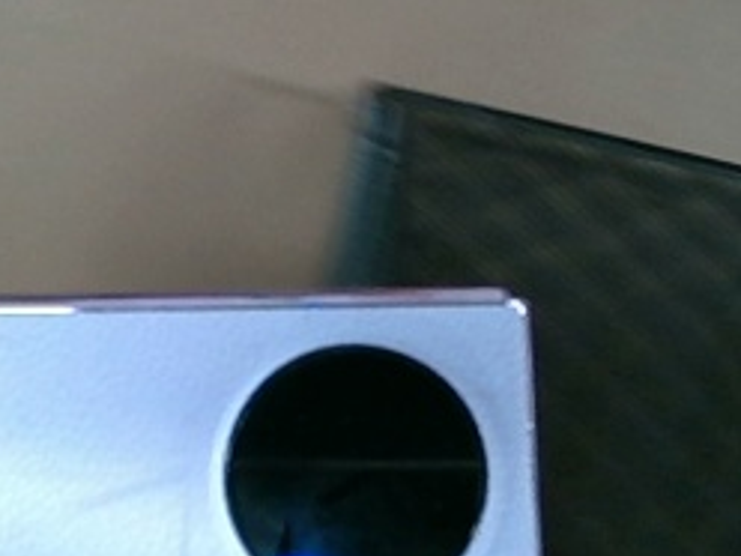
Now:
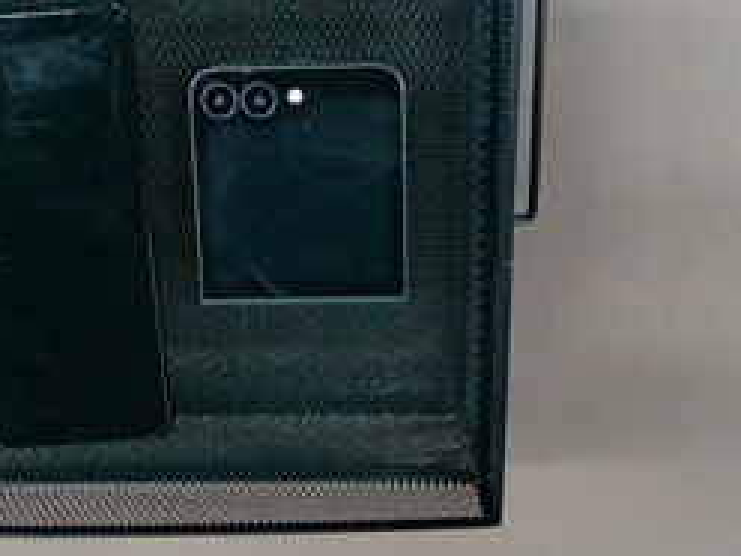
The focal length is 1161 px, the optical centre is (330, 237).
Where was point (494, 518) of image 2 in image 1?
out of view
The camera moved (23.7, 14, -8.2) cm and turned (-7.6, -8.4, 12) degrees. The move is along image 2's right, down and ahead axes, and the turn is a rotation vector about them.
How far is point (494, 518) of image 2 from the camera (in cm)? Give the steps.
Same point in image 1: out of view, so can't triangulate
Depth ~ 41.5 cm
